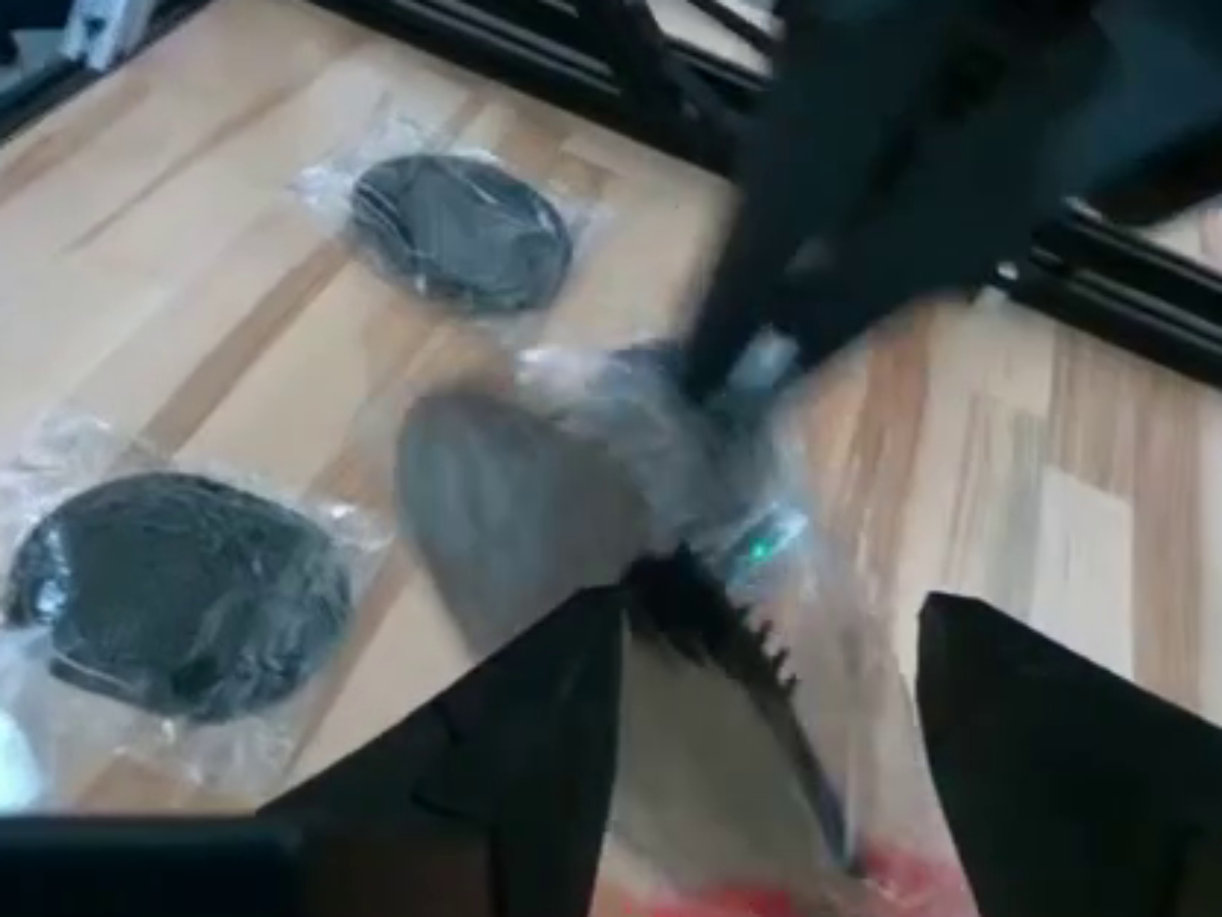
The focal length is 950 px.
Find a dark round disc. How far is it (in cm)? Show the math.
Position in the image: (186, 586)
Endpoints: (23, 541), (334, 649)
Span in the image = √((334 − 23)² + (649 − 541)²) = 329 px
Actual span ≈ 9.8 cm
Distance from the camera = focal length × actual span / span in the image = 950 × 9.8 / 329 = 28.3 cm
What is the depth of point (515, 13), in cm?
49.8
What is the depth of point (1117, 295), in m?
0.490
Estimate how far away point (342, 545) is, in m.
0.313
